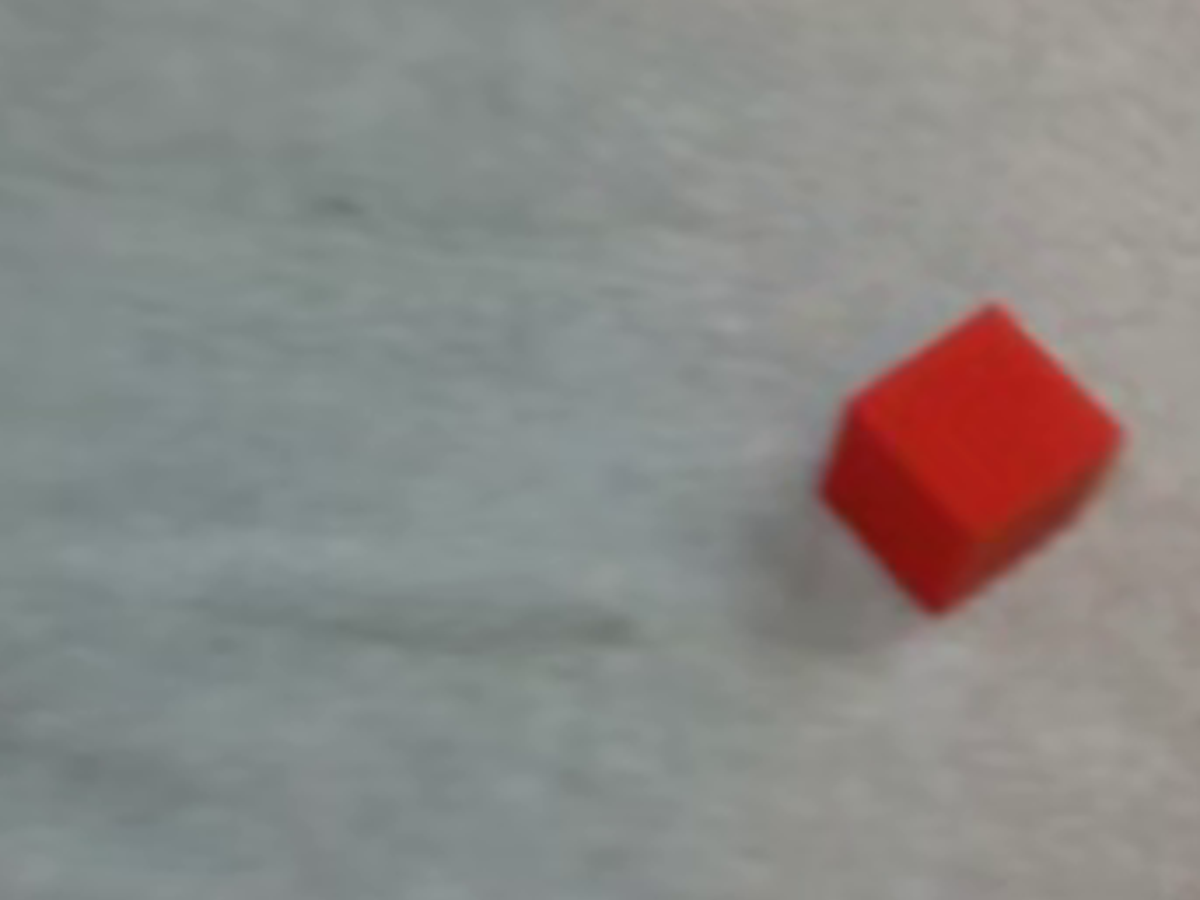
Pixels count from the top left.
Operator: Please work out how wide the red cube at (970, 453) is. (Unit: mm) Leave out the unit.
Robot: 52
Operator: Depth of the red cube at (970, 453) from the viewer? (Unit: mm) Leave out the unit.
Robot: 424
